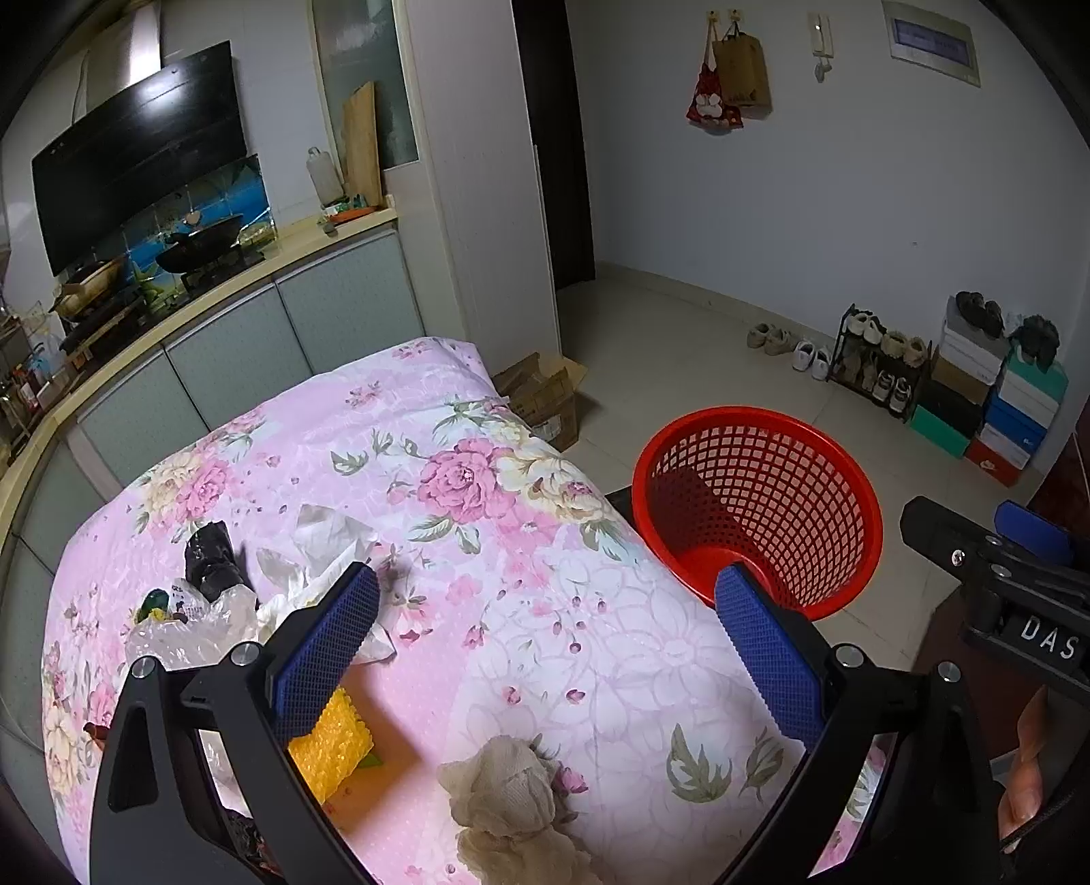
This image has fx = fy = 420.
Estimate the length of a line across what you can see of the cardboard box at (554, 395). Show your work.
True span ≈ 24.7 cm
Endpoints: (522, 360), (577, 420)
Apparent span = √((577 - 522)² + (420 - 360)²) = 81 px
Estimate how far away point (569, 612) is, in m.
0.218
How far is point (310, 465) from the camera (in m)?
0.337
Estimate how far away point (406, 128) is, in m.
0.743
